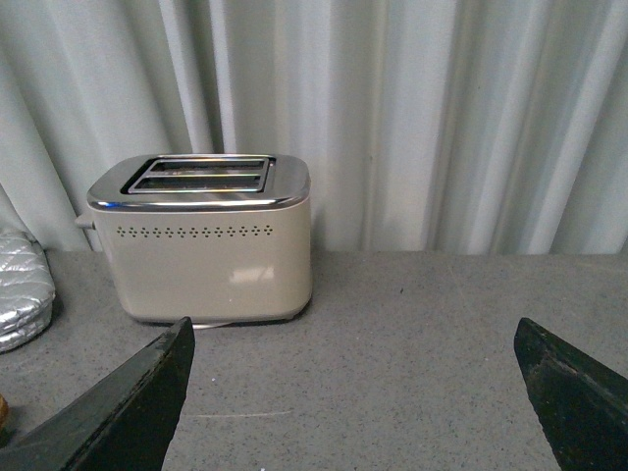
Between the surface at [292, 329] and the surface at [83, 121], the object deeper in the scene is the surface at [83, 121].
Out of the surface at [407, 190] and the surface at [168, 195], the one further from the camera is the surface at [407, 190].
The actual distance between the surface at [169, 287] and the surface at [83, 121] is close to 31.2 centimeters.
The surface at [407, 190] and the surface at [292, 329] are 29.0 centimeters apart.
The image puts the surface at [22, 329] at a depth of 46.9 centimeters.
